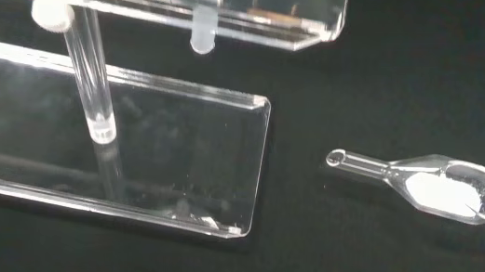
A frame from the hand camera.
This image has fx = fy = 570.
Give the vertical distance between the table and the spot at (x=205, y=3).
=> 181 millimetres
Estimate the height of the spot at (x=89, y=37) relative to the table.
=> 109 millimetres
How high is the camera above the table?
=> 319 millimetres
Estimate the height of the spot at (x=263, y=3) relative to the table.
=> 182 millimetres
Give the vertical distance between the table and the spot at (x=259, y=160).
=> 0 millimetres
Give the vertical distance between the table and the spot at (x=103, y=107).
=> 46 millimetres
